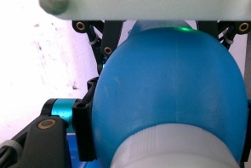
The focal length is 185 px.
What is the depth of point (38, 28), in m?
0.260
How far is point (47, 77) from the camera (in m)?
0.287
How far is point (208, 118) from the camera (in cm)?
6.5
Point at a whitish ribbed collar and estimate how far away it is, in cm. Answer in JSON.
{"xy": [174, 154], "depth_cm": 5.0}
